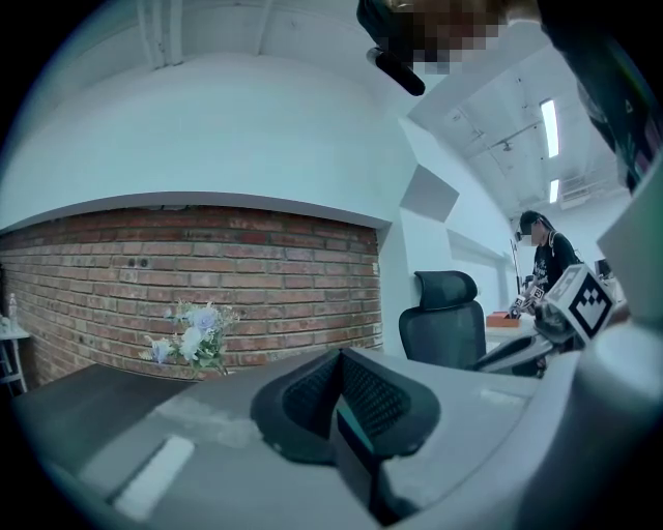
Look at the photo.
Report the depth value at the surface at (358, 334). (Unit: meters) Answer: 0.676 m.
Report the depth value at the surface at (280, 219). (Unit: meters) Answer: 0.612 m.
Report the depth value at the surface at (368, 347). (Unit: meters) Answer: 0.684 m.
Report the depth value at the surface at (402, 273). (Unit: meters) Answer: 0.642 m.
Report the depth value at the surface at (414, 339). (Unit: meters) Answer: 0.472 m.
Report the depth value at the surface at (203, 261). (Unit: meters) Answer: 0.471 m.
